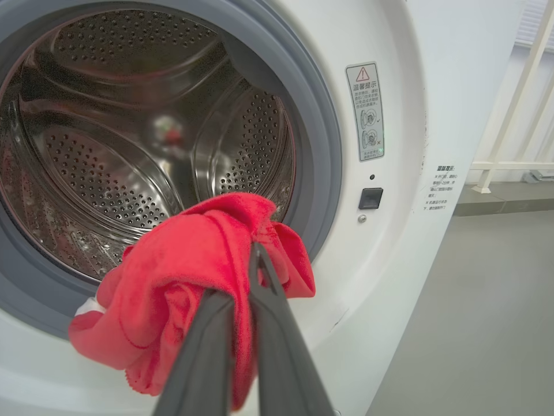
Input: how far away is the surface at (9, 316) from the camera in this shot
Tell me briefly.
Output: About 9in.
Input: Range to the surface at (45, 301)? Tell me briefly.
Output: The surface at (45, 301) sits about 9in away.
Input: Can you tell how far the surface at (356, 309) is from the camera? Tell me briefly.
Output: It's roughly 13in from the lens.
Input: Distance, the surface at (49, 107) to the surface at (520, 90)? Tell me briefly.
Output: Approximately 75in.
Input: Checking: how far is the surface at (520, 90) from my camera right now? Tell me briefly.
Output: Depth: 57in.
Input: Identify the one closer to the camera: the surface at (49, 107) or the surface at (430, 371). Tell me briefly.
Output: The surface at (49, 107), I think.
